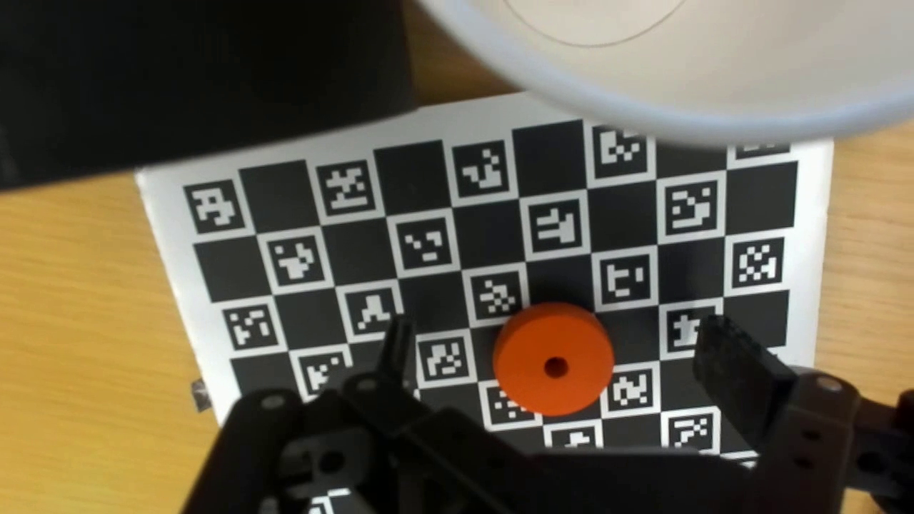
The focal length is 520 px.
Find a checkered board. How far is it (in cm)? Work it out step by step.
Location: (493, 232)
Edge pixels: (156, 239), (819, 299)
Size in the image = √((819 − 156)² + (299 − 239)²) = 666 px
Real size ≈ 20.5 cm
Distance from the camera = focal length × real size ÷ size in the image = 520 × 20.5 ÷ 666 = 16.0 cm
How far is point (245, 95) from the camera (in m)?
0.066
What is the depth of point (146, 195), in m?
0.156
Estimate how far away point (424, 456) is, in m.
0.087
